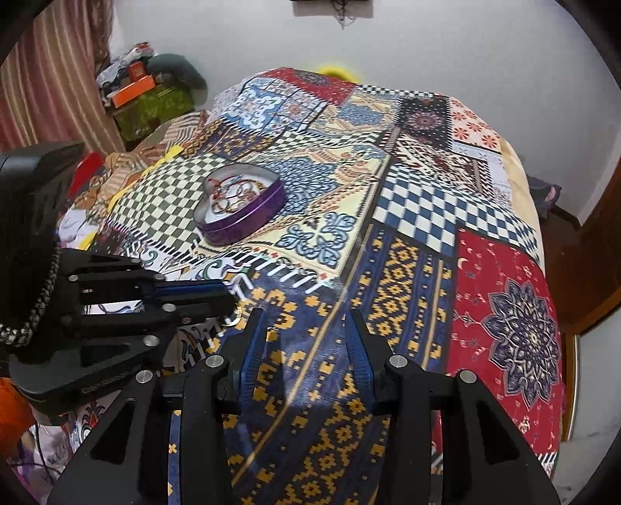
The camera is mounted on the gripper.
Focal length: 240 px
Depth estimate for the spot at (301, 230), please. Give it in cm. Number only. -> 19.3
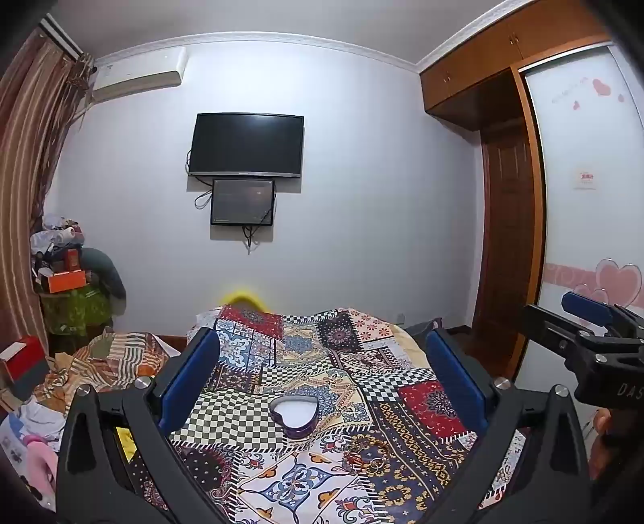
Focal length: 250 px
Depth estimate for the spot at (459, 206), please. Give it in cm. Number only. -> 194.1
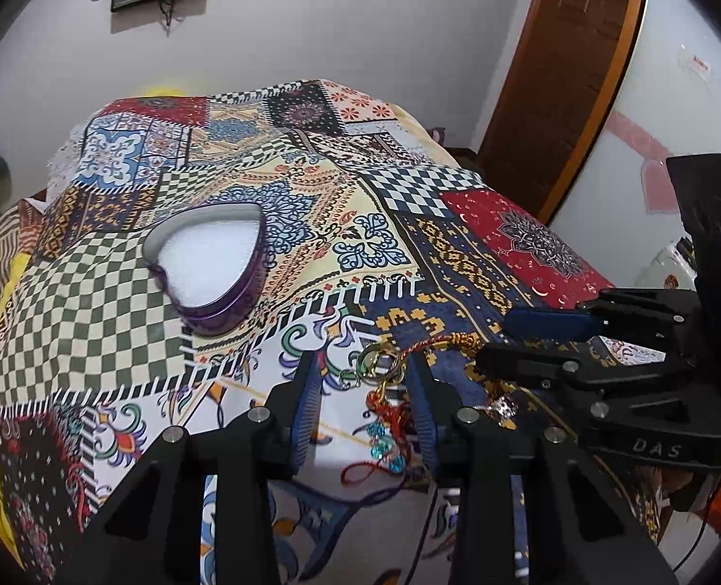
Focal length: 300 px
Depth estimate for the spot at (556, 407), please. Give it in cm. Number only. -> 11.9
